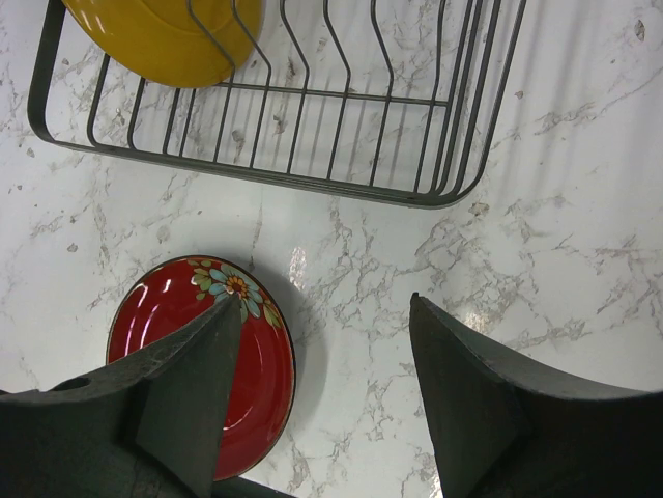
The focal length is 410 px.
Question: Which lateral direction should the yellow plate at (152, 36) be displaced in so that it is horizontally centred in the frame, the camera remaining stationary?
Answer: Right

Question: Ignoring horizontal offset, is the red floral plate at (184, 285) down or up from the yellow plate at (152, 36) in the frame?
Answer: Down

Question: Does a forward move of 0.05 m leave the gripper's fingertips short of the red floral plate at (184, 285)? Answer yes or no.
Answer: Yes

Question: which direction does the red floral plate at (184, 285) need to go to line up with the gripper, right or left as seen in the picture?
Answer: Right

